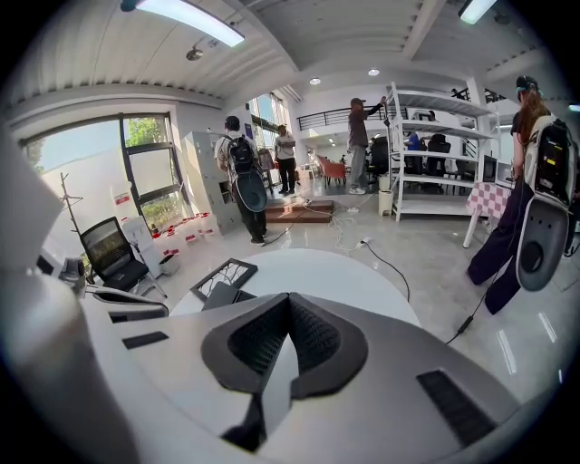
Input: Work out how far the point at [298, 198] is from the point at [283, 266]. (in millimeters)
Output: Looks like 2719 mm.
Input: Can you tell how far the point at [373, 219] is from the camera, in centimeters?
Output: 202.0 cm from the camera.
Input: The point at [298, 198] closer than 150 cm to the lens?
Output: No
